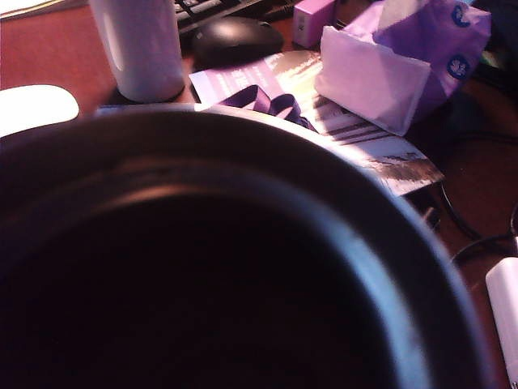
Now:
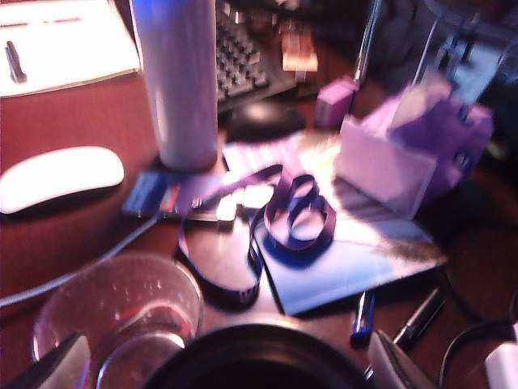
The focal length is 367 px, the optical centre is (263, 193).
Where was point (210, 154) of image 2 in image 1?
[175, 81]
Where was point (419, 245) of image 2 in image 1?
[412, 163]
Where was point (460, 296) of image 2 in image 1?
[457, 213]
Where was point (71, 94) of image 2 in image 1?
[14, 26]
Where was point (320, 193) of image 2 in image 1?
[301, 114]
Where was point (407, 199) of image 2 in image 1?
[398, 113]
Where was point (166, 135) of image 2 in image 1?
[121, 63]
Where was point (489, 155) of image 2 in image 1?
[485, 64]
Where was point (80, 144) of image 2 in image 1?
[27, 81]
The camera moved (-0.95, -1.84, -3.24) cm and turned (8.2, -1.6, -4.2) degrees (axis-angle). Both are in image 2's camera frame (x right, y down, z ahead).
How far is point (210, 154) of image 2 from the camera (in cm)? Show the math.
Same point in image 1: (175, 81)
Lens distortion: small
Corrected for the turn = (175, 81) rotated by (-8.2, 1.6, 4.2) degrees = (195, 131)
Parallax in y = 131 - 154 = -23 px
Pixels from centre = 131 - 193 = -62 px
Depth = (focal length * move down - pixels from centre * move ahead) / parallax = (367 * (-1.84) - (-62) * (-3.24)) / (-23) = (-675.28 - 200.88) / (-23) = -876.16 / (-23) = 38.1 cm
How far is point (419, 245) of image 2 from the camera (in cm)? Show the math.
Same point in image 1: (412, 163)
Lens distortion: small
Corrected for the turn = (412, 163) rotated by (-8.2, 1.6, 4.2) degrees = (424, 227)
Parallax in y = 227 - 245 = -18 px
Pixels from centre = 227 - 193 = 34 px
Depth = (focal length * move down - pixels from centre * move ahead) / parallax = (367 * (-1.84) - 34 * (-3.24)) / (-18) = (-675.28 - (-110.16)) / (-18) = -565.12 / (-18) = 31.4 cm
